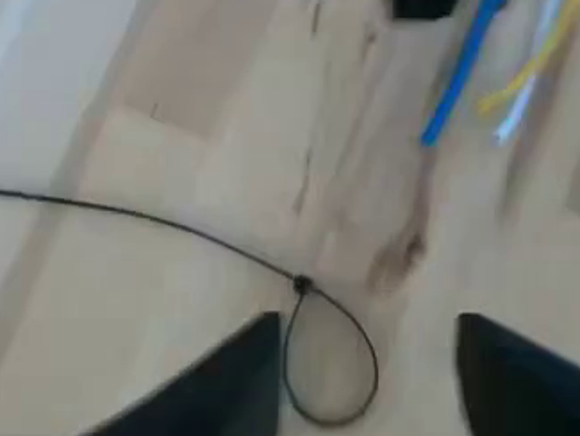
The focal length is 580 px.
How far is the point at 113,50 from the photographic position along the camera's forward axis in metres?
0.231

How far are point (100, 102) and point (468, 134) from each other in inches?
5.71

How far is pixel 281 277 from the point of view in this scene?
22.1cm

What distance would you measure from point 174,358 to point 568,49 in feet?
0.659

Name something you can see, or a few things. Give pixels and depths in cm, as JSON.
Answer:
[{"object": "thin black ziptie", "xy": [325, 356], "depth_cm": 21.8}]

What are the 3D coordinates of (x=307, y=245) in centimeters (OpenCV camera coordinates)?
(0.7, 1.1, 22.3)

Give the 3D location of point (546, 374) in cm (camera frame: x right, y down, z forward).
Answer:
(3.5, 2.1, 7.6)

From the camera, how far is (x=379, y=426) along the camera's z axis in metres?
0.215

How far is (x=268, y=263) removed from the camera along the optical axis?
0.222 metres

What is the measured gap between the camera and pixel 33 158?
225 mm

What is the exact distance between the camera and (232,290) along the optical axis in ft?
0.723

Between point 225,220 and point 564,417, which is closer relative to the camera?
point 564,417

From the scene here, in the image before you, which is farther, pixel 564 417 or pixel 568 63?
pixel 568 63

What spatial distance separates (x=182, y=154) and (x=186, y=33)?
4.9cm

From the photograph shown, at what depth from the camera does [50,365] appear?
0.216m

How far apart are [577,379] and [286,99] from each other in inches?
6.87

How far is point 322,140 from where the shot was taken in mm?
228
